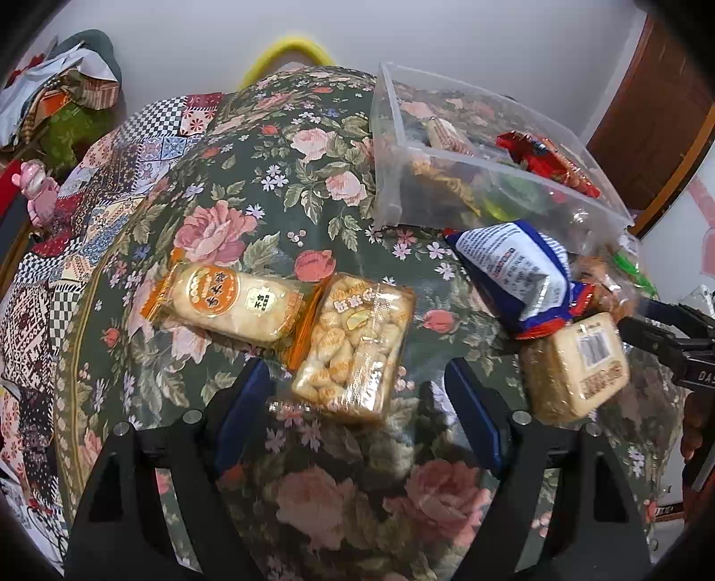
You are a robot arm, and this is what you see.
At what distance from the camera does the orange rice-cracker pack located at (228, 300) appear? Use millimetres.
approximately 135 mm
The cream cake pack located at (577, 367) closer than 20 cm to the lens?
yep
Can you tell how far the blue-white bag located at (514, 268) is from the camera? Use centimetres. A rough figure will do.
approximately 14 cm
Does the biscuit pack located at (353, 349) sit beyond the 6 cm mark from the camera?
yep
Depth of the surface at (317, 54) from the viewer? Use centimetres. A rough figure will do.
approximately 90 cm
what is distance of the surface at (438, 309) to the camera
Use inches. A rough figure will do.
approximately 7 in
